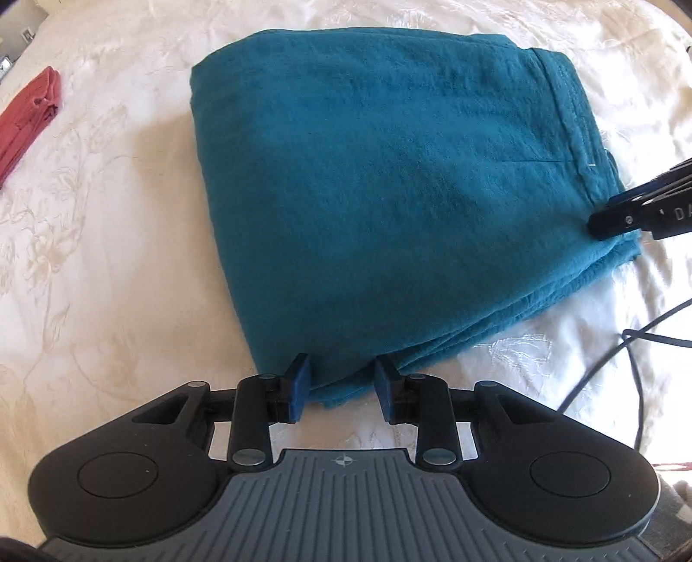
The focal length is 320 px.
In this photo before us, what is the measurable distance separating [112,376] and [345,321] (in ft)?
0.540

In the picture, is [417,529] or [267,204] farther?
[267,204]

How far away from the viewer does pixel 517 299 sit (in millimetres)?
145

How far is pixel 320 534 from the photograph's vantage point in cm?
4.2

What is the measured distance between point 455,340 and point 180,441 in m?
0.130

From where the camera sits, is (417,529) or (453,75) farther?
(453,75)

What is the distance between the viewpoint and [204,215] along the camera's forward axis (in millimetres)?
191

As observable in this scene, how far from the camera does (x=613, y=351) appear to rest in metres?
0.161

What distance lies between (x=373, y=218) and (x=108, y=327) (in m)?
0.187

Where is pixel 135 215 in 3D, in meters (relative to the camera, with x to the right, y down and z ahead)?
(-0.155, -0.051, 0.195)

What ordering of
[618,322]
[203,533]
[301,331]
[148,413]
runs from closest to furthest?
[203,533], [148,413], [301,331], [618,322]

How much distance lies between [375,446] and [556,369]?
11.6cm

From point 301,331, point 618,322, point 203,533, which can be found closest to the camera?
point 203,533

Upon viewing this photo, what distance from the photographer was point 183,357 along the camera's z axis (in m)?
0.169

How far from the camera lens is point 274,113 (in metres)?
0.149

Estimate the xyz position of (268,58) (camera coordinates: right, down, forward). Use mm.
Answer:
(-46, -133, 150)

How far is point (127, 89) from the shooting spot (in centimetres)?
23.7

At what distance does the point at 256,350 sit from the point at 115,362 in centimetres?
11.4

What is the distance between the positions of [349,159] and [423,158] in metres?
0.037

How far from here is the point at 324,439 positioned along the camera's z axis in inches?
6.04

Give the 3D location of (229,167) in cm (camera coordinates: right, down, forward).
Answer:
(-6.2, -6.3, 15.5)

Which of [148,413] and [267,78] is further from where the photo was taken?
[267,78]

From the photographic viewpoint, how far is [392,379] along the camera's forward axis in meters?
0.106
